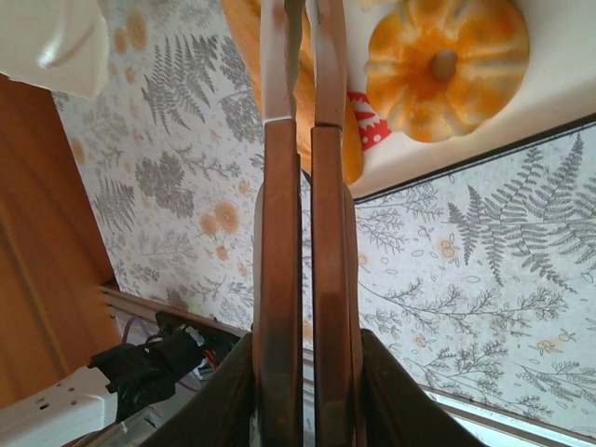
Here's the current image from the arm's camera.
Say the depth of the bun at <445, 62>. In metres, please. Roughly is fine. The bun at <445, 62> sits about 0.20 m away.
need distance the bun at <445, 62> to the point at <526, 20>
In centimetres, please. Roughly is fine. Looks like 5 cm.
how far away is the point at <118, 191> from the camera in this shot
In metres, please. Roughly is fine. The camera is 0.57 m from the point at <118, 191>.
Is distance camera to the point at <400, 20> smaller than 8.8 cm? No
